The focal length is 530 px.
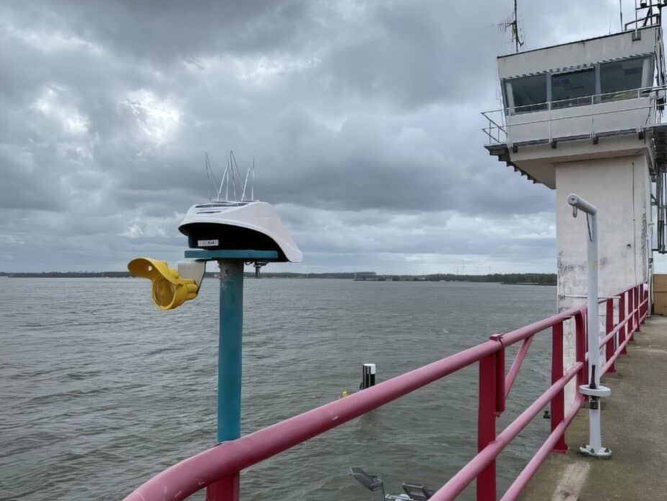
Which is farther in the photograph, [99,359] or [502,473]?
[99,359]

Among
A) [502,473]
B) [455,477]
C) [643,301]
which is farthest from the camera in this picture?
[643,301]

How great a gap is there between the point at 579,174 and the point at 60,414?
17606 millimetres

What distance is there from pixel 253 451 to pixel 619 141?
624 inches

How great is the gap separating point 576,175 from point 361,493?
1098 centimetres

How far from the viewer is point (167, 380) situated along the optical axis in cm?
2197

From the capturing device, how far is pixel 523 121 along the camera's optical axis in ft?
52.6

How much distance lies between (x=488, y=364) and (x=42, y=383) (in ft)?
76.7

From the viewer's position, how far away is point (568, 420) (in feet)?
15.6

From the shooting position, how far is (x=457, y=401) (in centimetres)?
1710

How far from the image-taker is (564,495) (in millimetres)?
3823

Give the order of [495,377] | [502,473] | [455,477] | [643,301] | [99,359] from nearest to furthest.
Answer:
[455,477] < [495,377] < [502,473] < [643,301] < [99,359]

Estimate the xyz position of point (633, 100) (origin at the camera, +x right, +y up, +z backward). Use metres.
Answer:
(8.30, 4.14, -14.67)

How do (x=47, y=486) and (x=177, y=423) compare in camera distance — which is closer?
(x=47, y=486)

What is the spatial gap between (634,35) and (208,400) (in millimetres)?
17140

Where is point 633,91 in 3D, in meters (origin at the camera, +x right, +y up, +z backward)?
(8.37, 4.44, -14.80)

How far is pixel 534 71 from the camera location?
15.8 metres

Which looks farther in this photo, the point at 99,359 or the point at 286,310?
the point at 286,310

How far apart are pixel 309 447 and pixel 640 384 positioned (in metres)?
7.99

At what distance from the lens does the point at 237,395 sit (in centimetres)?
295

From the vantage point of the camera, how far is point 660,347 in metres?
10.4

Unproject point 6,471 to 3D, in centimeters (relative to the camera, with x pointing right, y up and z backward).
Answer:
(-741, -502, -1208)

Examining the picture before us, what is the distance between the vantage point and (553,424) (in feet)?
15.2
